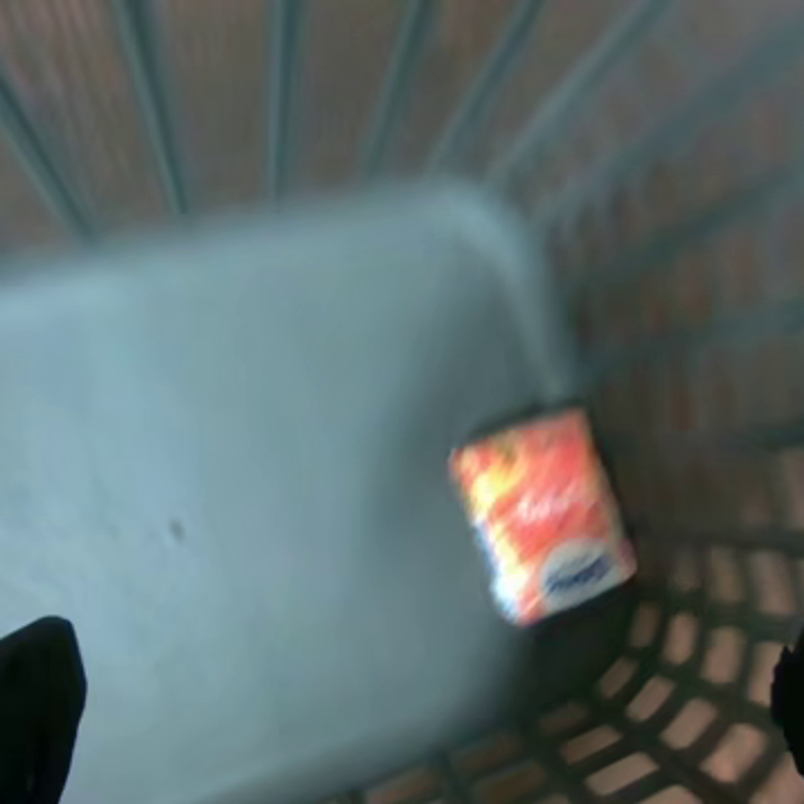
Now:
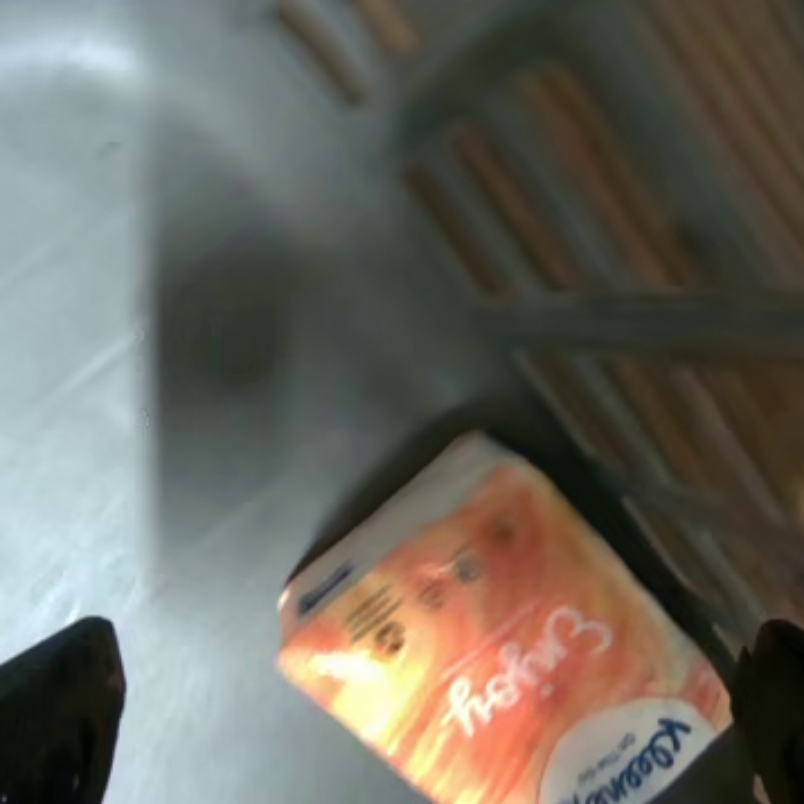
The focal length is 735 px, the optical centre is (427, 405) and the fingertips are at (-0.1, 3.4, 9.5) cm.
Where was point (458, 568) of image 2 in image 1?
[547, 443]
